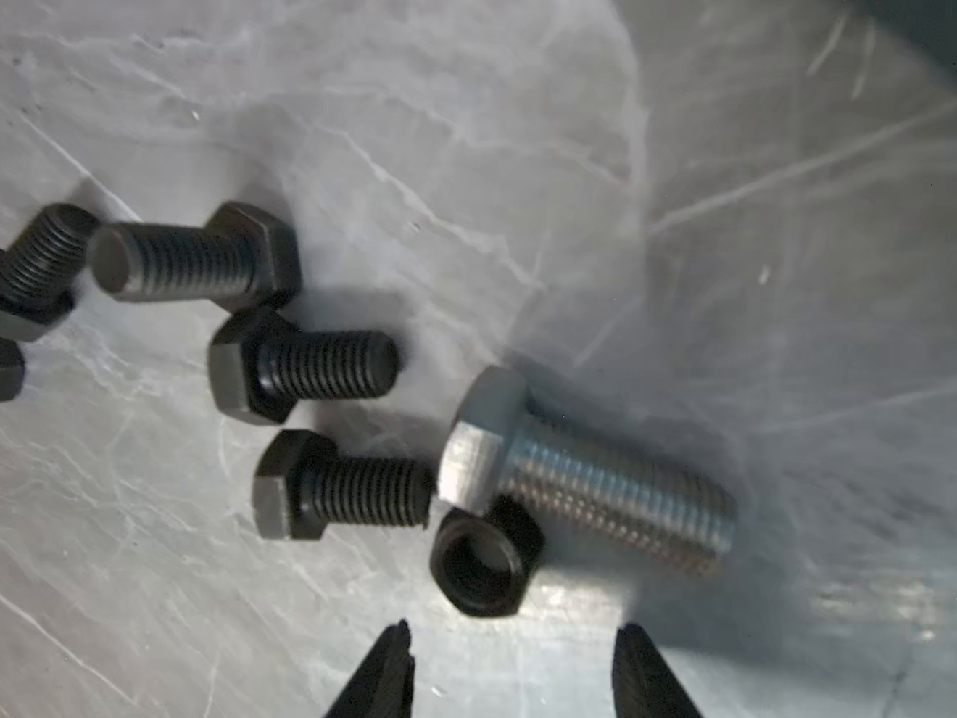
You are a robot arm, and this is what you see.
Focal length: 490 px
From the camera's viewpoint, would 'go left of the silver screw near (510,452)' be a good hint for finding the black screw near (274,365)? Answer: Yes.
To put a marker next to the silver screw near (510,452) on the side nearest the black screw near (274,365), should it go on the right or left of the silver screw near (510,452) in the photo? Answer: Left.
